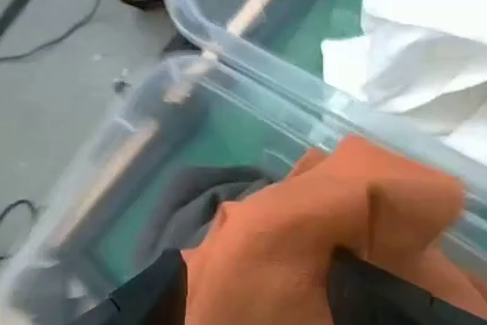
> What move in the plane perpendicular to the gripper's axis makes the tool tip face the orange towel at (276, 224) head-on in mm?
Right by 6 mm / up by 13 mm.
